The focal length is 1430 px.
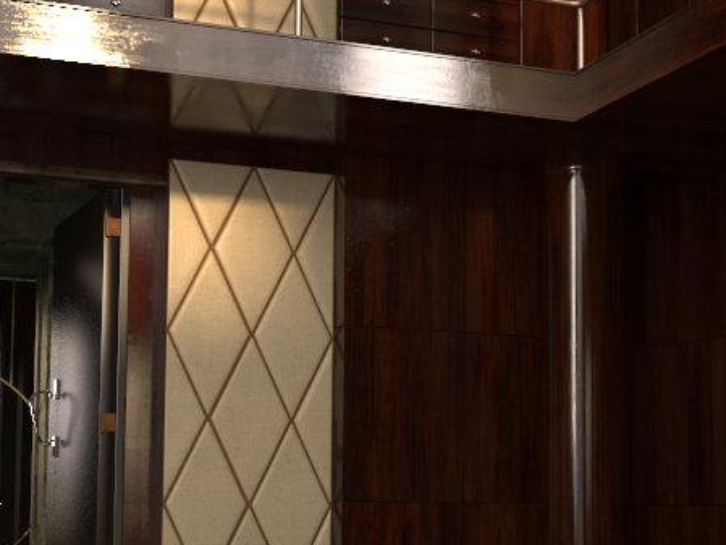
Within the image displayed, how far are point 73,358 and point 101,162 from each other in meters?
0.77

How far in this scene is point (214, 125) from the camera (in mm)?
4752

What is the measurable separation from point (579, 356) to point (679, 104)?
3.05 feet

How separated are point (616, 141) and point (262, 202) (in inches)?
48.5

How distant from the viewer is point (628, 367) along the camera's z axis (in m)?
5.35

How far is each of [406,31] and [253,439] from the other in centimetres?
164

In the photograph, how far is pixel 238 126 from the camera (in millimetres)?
4768

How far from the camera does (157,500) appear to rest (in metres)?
4.82

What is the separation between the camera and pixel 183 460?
4800 mm

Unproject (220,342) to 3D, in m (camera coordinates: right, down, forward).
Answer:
(-0.49, 0.24, 4.91)

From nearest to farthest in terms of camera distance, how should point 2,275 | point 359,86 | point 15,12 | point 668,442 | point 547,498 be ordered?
point 15,12 → point 359,86 → point 547,498 → point 668,442 → point 2,275

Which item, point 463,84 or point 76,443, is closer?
point 463,84

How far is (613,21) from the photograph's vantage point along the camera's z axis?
572 cm

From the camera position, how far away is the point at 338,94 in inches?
173

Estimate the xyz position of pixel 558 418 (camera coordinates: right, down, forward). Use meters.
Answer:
(0.67, 0.50, 4.87)

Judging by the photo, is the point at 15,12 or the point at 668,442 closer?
the point at 15,12

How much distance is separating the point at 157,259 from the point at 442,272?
3.31ft

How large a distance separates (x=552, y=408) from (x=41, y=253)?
8.85 ft

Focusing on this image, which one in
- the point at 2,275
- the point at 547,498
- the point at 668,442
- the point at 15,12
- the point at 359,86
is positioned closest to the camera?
the point at 15,12

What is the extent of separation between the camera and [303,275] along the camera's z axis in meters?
5.07

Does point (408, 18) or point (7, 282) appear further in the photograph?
point (7, 282)

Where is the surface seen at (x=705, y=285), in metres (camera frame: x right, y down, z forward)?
(1.26, 0.05, 5.30)

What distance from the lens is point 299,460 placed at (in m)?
4.94
